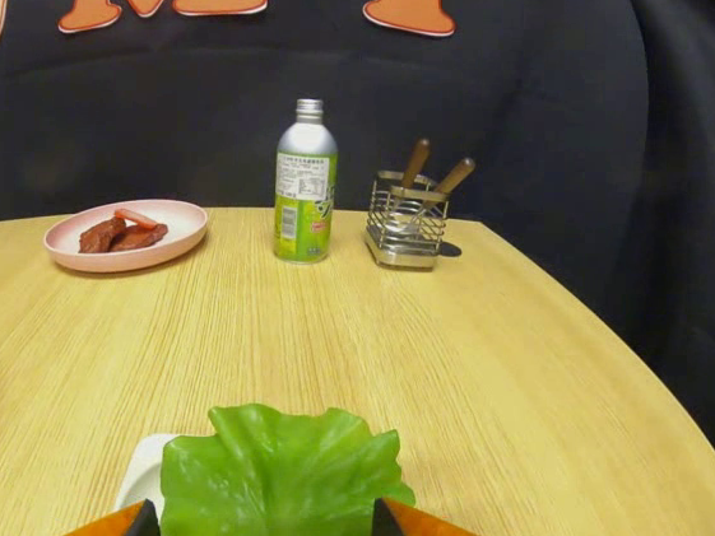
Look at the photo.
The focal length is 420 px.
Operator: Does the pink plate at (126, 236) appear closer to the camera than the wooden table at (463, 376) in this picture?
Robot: no
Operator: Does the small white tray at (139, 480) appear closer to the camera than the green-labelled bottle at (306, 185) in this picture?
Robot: yes
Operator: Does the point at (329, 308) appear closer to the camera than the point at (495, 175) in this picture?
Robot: yes
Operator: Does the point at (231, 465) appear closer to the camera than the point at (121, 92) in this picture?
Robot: yes
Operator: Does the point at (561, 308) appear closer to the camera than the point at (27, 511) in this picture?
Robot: no
